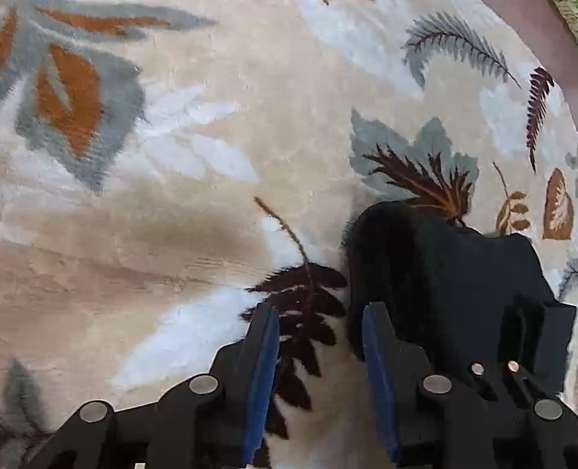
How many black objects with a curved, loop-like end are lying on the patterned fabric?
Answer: There is one such object on the fabric.
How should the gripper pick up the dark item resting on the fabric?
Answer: It should close gently around the item and lift it slowly, taking care not to catch the fabric underneath.
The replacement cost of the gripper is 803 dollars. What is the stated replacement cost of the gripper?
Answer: The stated replacement cost of the gripper is 803 dollars.
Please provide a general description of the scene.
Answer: The photo shows a beige fabric surface decorated with leaves in brown, grey and rust tones. A black object with a curved end lies towards the right, while dark gripper parts with visible screws occupy the bottom edge.
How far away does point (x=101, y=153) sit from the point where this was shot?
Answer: Around 13.6 centimetres
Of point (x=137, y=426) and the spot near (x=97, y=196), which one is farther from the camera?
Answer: The spot near (x=97, y=196)
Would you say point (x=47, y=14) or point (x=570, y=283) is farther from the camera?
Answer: Point (x=570, y=283)
